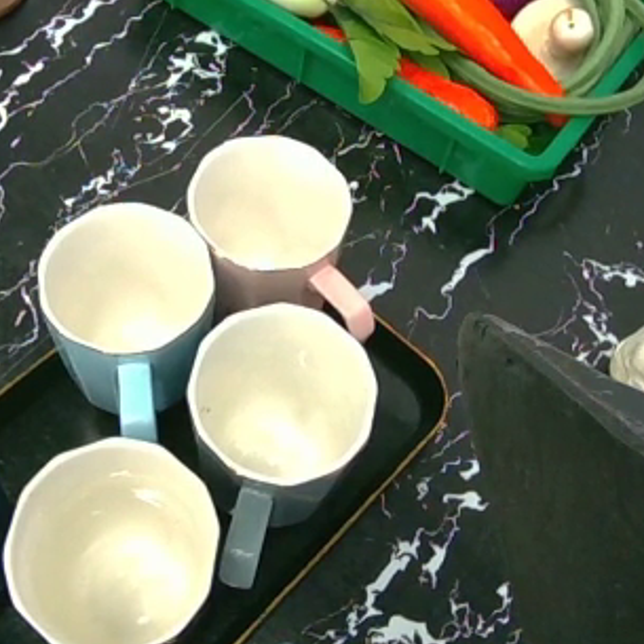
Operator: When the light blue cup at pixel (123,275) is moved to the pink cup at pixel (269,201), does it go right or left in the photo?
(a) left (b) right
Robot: (b) right
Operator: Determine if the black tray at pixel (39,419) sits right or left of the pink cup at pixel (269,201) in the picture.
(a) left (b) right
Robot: (a) left
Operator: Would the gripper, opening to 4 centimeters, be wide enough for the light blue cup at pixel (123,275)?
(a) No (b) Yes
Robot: (a) No
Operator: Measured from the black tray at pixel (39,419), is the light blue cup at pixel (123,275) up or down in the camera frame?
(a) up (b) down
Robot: (a) up
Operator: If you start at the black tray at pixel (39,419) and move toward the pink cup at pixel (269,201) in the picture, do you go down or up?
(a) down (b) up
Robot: (b) up
